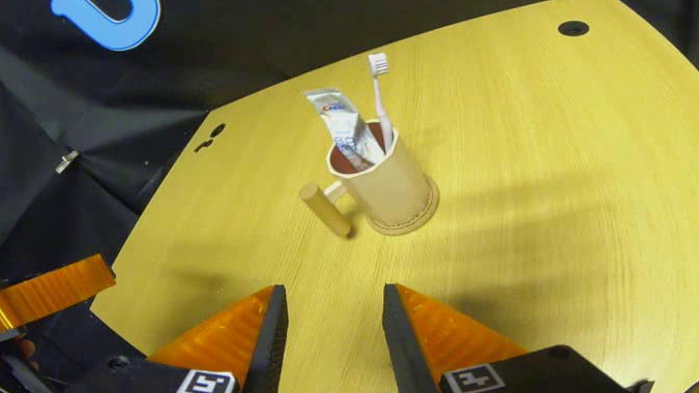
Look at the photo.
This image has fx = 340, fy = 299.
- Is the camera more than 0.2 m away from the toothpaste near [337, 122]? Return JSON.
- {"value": true}
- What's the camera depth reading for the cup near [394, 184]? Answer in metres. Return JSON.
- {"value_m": 0.316}
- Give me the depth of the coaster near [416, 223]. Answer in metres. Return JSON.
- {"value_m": 0.344}
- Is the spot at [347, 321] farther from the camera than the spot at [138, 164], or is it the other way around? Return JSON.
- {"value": "spot at [138, 164]"}
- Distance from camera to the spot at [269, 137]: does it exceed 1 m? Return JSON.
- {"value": false}
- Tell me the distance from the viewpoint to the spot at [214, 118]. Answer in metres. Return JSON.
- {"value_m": 0.864}
